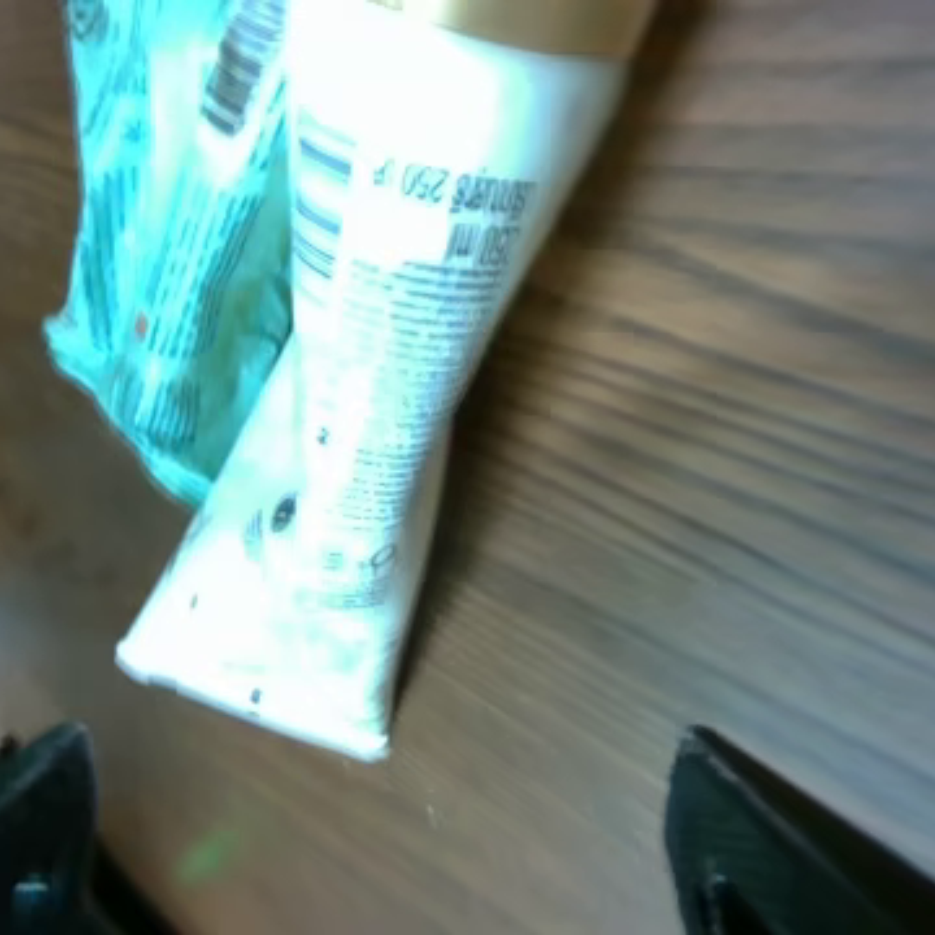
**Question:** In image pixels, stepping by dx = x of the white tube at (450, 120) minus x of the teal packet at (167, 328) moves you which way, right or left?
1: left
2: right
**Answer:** 2

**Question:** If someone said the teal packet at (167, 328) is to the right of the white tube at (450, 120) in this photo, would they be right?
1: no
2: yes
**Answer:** 1

